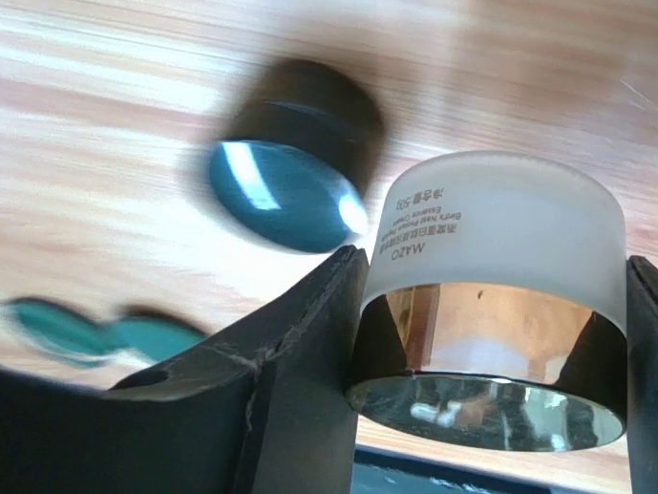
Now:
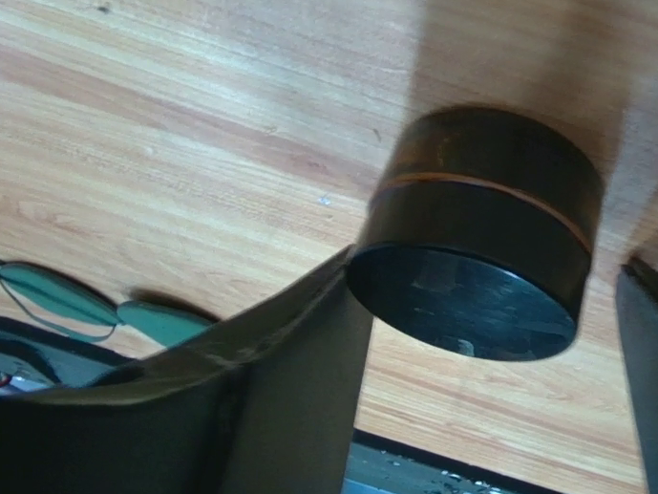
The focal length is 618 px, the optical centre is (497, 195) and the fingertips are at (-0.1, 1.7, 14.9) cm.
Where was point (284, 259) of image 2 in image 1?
[227, 239]
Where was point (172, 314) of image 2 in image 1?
[150, 323]
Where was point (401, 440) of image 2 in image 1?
[387, 445]
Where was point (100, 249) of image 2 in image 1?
[83, 267]
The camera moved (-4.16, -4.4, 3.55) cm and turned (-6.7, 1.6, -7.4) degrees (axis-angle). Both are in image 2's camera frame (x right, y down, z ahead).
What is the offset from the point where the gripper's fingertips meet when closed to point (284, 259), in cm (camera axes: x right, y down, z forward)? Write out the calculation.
Same point in image 1: (227, 239)
Lens distortion: small
Corrected for the turn = (227, 239) rotated by (6.7, -1.6, 7.4) degrees = (207, 130)
Parallax in y = 130 - 259 = -129 px
Pixels from centre = 130 - 195 = -65 px
Depth = (focal length × move down - pixels from centre × move ahead) / parallax = (618 × (-4.4) - (-65) × 3.55) / (-129) = (-2719.2 - (-230.75)) / (-129) = -2488.45 / (-129) = 19.3 cm
Right of the camera = (x - centre x) × depth / focal length = (284 - 497) × 19.3 / 618 = -6.7 cm
Down from the camera = (y - centre y) × depth / focal length = (259 - 195) × 19.3 / 618 = 2.0 cm
From the fingertips = (right, down, depth) - fingertips = (-6.7, 2.0, 19.3) - (-0.1, 1.7, 14.9) = (-6.6, 0.3, 4.4) cm
Between the fingers? no
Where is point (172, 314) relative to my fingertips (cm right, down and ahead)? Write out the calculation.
Same point in image 1: (150, 323)
Lens distortion: small
Corrected for the turn = (150, 323) rotated by (6.7, -1.6, 7.4) degrees = (123, 204)
Parallax in y = 204 - 314 = -110 px
Pixels from centre = 204 - 195 = 9 px
Depth = (focal length × move down - pixels from centre × move ahead) / parallax = (618 × (-4.4) - 9 × 3.55) / (-110) = (-2719.2 - 31.95) / (-110) = -2751.15 / (-110) = 25.0 cm
Right of the camera ≈ -13.3 cm
Down from the camera ≈ 4.9 cm
From the fingertips = (right, down, depth) - fingertips = (-13.3, 4.9, 25.0) - (-0.1, 1.7, 14.9) = (-13.2, 3.2, 10.1) cm
Between the fingers? no
